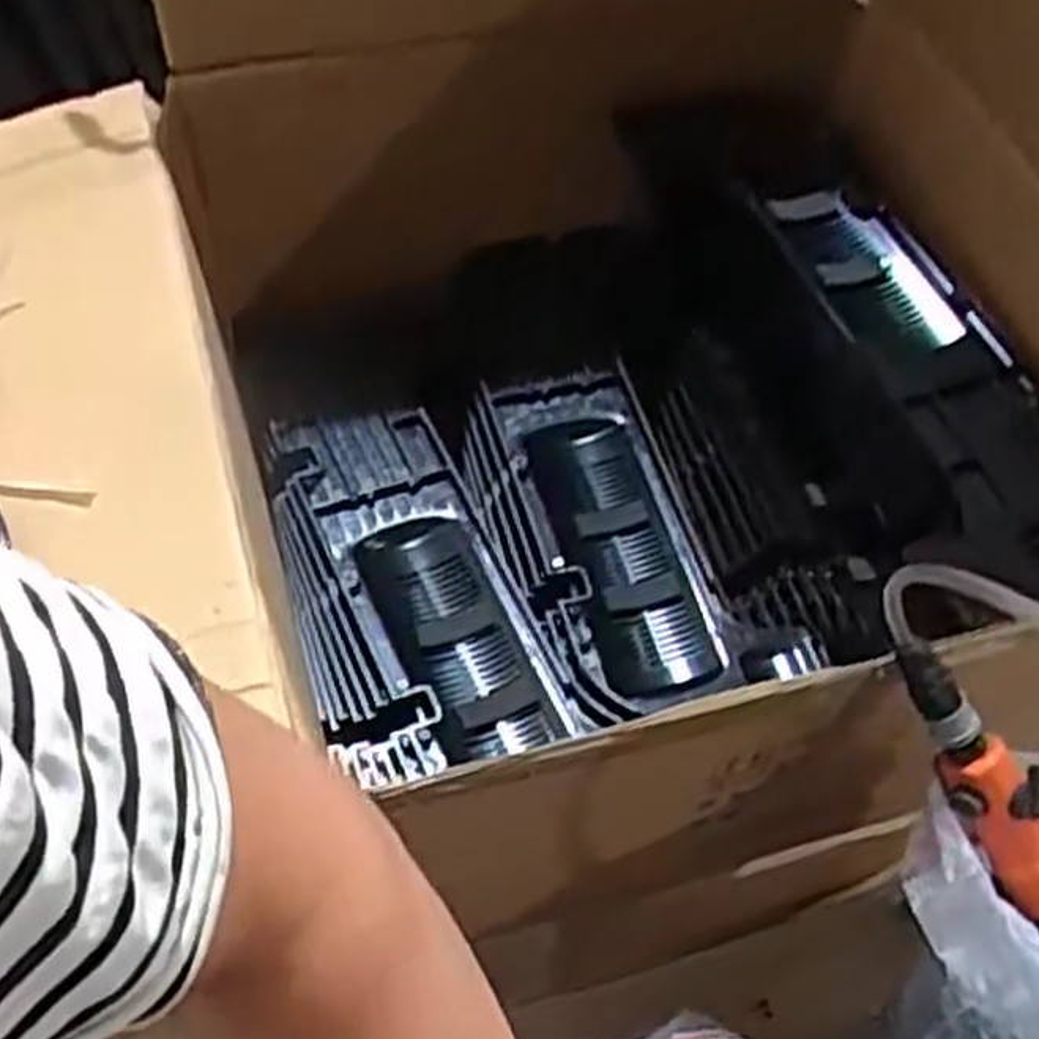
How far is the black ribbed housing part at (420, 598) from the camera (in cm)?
88.8
